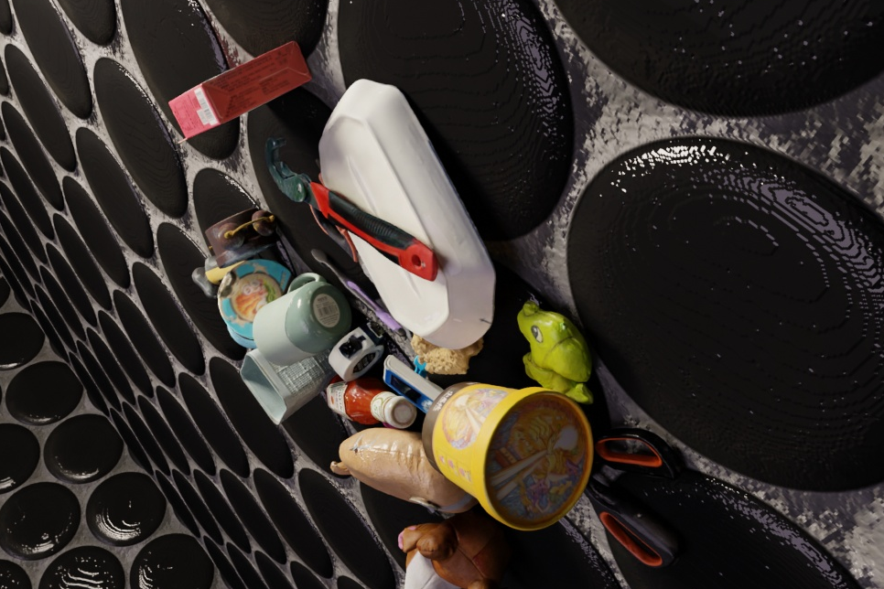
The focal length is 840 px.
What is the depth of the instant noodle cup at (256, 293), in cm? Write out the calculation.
Edges: (276, 261), (233, 339)
Real size across the line of sight ≈ 12.2 cm
Size in the image = √((276 − 233)² + (339 − 261)²) = 89 px
Depth = focal length × real size ÷ size in the image = 840 × 12.2 ÷ 89 = 115.1 cm
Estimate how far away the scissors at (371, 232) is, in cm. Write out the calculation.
Edges: (311, 181), (410, 338)
Real size across the line of sight ≈ 20.5 cm
Size in the image = √((410 − 311)² + (338 − 181)²) = 186 px
Depth = focal length × real size ÷ size in the image = 840 × 20.5 ÷ 186 = 92.6 cm
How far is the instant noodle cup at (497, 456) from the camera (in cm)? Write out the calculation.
Edges: (423, 452), (593, 452)
Real size across the line of sight ≈ 15.0 cm
Size in the image = 593 − 423 = 170 px
Depth = focal length × real size ÷ size in the image = 840 × 15.0 ÷ 170 = 74.1 cm
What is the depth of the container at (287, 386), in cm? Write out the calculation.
Edges: (258, 403), (324, 353)
Real size across the line of sight ≈ 11.0 cm
Size in the image = √((324 − 258)² + (403 − 353)²) = 83 px
Depth = focal length × real size ÷ size in the image = 840 × 11.0 ÷ 83 = 111.3 cm
